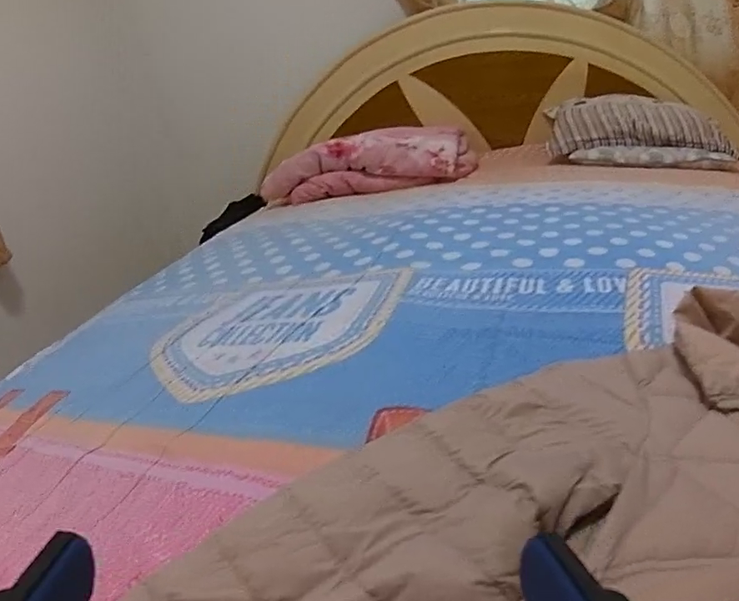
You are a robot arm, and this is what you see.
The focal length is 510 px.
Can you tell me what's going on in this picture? A tan quilted jacket lies on a bed with a colourful printed cover, with a folded pink floral blanket and a striped pillow up by the curved wooden headboard.
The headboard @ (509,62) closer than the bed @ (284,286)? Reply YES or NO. NO
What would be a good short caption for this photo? Tan jacket on a colourful bed
